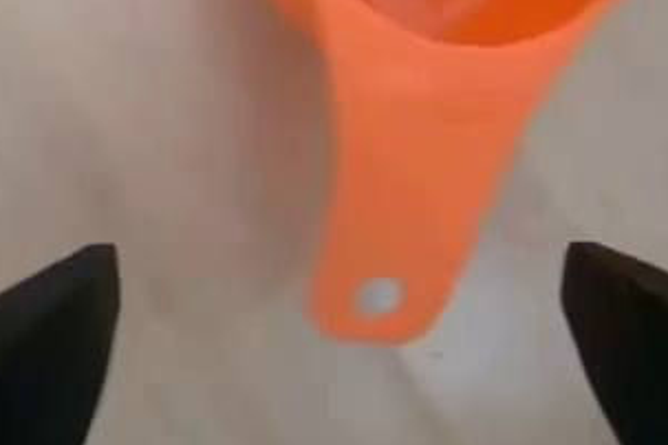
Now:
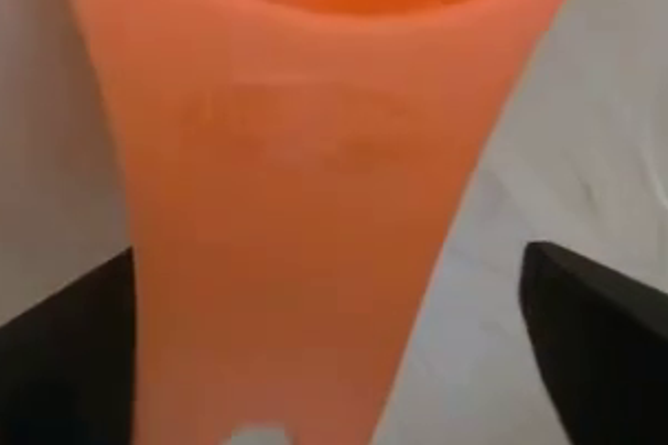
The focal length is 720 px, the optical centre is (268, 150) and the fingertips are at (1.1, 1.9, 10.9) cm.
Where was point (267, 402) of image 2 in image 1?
[392, 264]
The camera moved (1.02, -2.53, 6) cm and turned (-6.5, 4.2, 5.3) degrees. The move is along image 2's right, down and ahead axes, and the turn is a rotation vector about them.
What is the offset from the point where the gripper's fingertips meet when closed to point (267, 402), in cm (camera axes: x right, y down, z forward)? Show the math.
Same point in image 1: (392, 264)
Lens distortion: small
Corrected for the turn = (392, 264) rotated by (6.5, -4.2, -5.3) degrees = (343, 172)
Disparity in y = 172 - 402 = -230 px
Pixels from centre = 172 - 150 = 22 px
Depth = (focal length * move down - pixels from centre * move ahead) / disparity = (720 * (-2.53) - 22 * 6) / (-230) = (-1821.6 - 132) / (-230) = -1953.6 / (-230) = 8.5 cm
Right of the camera = (x - centre x) * depth / focal length = (267 - 268) * 8.5 / 720 = 0.0 cm
Down from the camera = (y - centre y) * depth / focal length = (402 - 150) * 8.5 / 720 = 3.0 cm
From the fingertips = (right, down, depth) - fingertips = (0.0, 3.0, 8.5) - (1.1, 1.9, 10.9) = (-1.1, 1.1, -2.4) cm
Would the fingertips close on that exact spot? maybe
